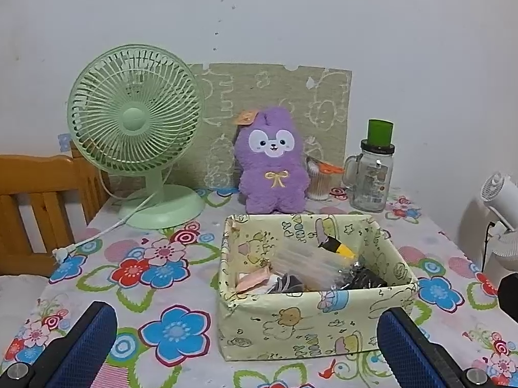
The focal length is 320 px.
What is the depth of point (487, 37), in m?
0.57
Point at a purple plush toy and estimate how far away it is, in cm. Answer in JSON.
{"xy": [271, 158], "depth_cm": 59.6}
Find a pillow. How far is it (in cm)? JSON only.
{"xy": [9, 296], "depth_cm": 48.0}
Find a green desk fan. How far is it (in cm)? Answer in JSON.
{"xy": [134, 105], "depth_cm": 42.1}
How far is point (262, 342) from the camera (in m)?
0.29
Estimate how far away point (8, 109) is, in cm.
59.7
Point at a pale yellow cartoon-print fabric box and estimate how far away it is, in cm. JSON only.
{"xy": [260, 326], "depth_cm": 27.4}
